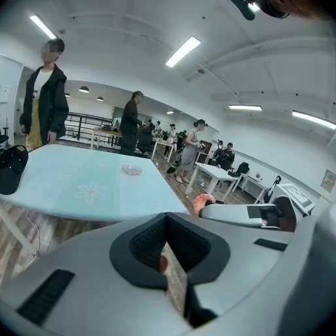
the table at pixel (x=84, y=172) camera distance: 0.51 meters
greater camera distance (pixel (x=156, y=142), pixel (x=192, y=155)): pixel (x=156, y=142)
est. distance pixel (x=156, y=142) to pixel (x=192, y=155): 1.54 meters
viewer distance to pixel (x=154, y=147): 3.49 meters
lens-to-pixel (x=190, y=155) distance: 2.32 meters
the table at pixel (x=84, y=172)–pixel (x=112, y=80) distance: 3.48 meters
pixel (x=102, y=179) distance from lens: 0.53 meters
